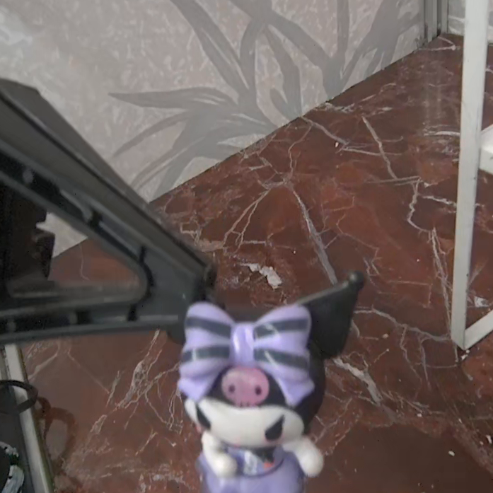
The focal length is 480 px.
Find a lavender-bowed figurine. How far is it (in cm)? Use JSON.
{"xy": [250, 382], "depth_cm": 10.8}
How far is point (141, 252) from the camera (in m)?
0.116
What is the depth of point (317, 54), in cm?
70.9
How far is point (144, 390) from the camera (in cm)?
40.4
